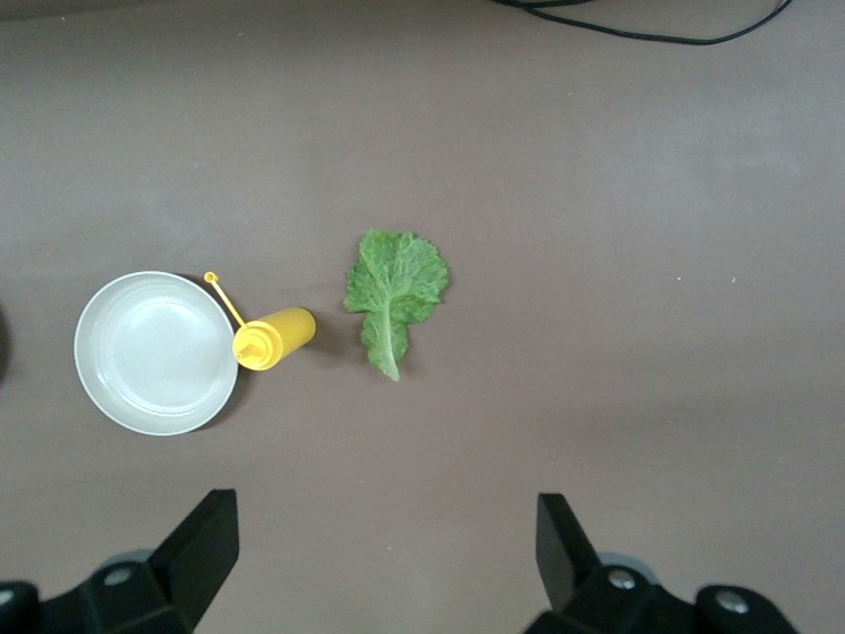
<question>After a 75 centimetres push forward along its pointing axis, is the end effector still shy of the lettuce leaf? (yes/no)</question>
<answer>no</answer>
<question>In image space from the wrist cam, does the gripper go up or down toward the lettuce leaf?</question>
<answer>up</answer>
